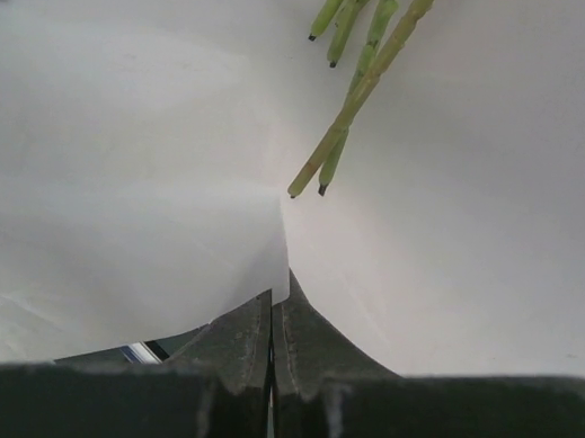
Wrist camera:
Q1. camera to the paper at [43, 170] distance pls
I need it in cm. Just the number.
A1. 24.5

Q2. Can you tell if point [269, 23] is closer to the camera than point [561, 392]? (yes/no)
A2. no

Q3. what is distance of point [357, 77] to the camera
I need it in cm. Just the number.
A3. 17.6

